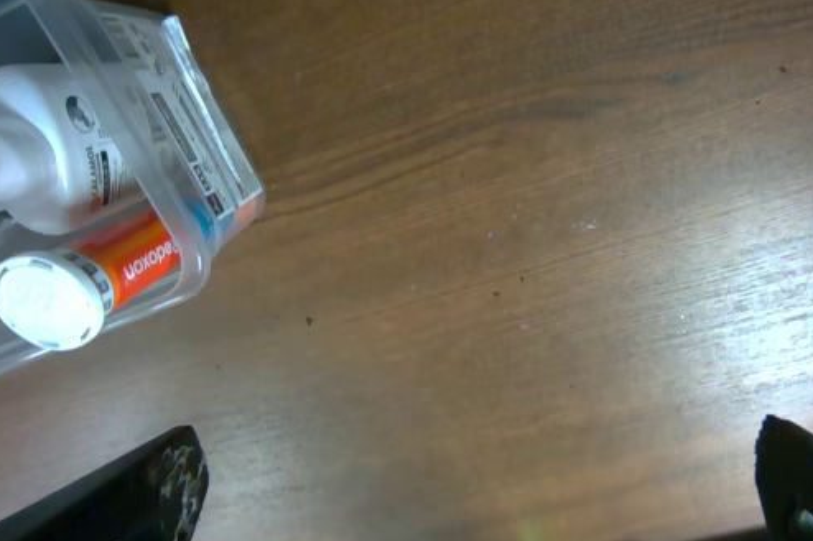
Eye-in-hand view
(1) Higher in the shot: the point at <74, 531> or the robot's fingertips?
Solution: the robot's fingertips
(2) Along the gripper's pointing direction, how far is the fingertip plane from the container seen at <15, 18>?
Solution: about 14.7 cm
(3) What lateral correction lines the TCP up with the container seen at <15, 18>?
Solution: left: 16.8 cm
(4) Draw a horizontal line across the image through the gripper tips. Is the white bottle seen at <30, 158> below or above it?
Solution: above
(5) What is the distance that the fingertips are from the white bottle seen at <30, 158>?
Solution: about 19.2 cm
